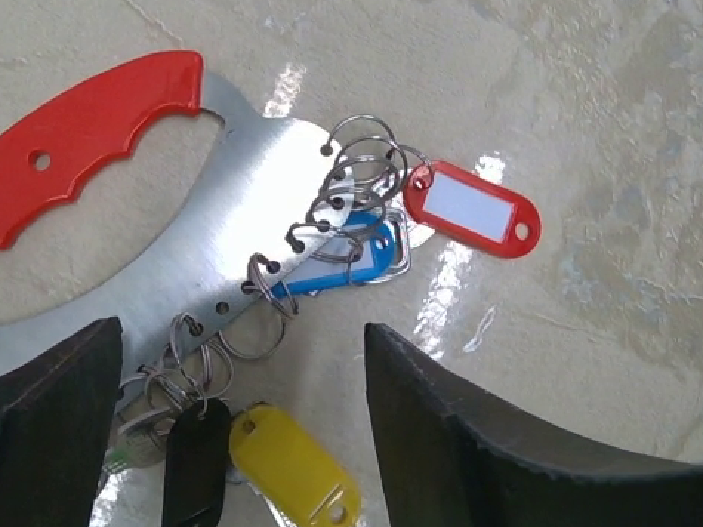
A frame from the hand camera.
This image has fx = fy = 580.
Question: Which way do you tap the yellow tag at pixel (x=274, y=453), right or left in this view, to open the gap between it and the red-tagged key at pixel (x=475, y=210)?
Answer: left

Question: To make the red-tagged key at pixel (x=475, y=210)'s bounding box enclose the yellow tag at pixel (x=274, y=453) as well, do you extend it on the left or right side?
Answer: left

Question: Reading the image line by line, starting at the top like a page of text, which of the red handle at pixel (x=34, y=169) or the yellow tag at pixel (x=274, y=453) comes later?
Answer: the yellow tag

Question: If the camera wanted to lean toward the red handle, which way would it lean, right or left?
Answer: left

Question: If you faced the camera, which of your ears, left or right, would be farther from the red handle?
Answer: left

